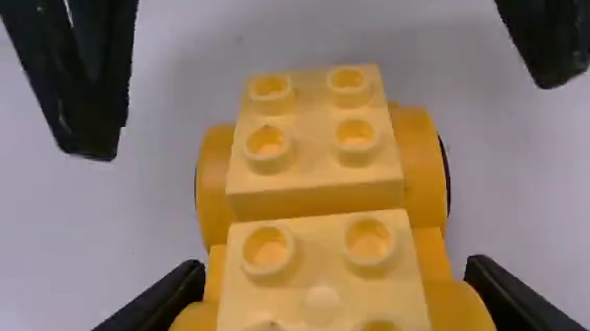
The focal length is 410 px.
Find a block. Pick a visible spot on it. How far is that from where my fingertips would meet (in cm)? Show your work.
Where the fingertips would meet: pixel (337, 281), depth ≈ 9.5 cm
Block: pixel (323, 293), depth ≈ 6.6 cm
Forward = object depth − fingertip depth = 6.6 − 9.5 = -2.9 cm
Right of the fingertips ≈ -0.2 cm
Down from the fingertips ≈ -0.9 cm
Distance = √(forward² + right² + down²) = √((-2.9)² + (-0.2)² + (-0.9)²) = 3.0 cm
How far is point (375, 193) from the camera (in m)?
0.08
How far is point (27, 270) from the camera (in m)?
0.12
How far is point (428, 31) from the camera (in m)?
0.17
